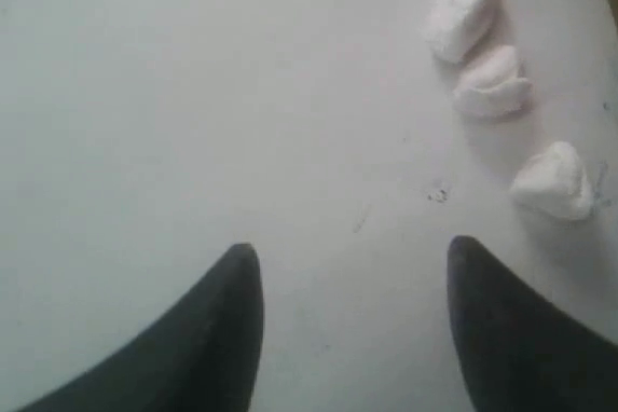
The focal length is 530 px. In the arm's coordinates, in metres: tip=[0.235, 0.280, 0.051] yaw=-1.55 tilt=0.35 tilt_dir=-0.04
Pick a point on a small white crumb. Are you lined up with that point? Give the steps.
Small white crumb: pixel (461, 17)
Going straight down, the gripper lands at: (342, 250)
Gap right in the picture ≈ 0.032 m
Gap up in the picture ≈ 0.069 m
Picture right, in the arm's axes = (cos(yaw), sin(yaw)) = (cos(-1.55), sin(-1.55)) = (0.021, -1.000)
Picture up, in the arm's axes = (-sin(yaw), cos(yaw)) = (1.000, 0.021)
Move = gap right × picture right + gap up × picture up = 0.032 × (0.021, -1.000) + 0.069 × (1.000, 0.021) = (0.070, -0.031) m
New position = tip + move = (0.235, 0.280) + (0.070, -0.031) = (0.305, 0.249) m
Length of the move = √(0.070² + (-0.031)²) = 0.077 m
Lined up (within 0.02 m)? 0.077 ≥ 0.02, so no
